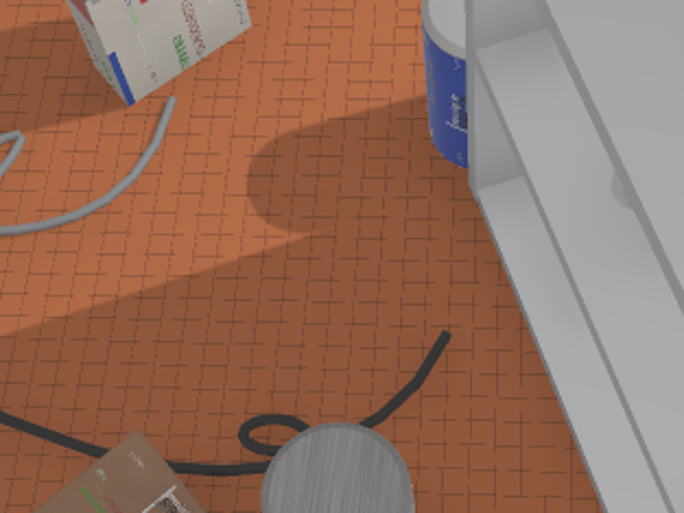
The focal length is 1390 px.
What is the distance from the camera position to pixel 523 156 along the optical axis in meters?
0.638

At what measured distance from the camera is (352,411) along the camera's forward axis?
2.474 feet

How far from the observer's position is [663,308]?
599 mm

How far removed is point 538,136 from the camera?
0.642m

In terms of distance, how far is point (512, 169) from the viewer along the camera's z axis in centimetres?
78.3

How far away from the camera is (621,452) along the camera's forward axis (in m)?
0.717

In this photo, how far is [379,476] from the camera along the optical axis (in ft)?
2.002
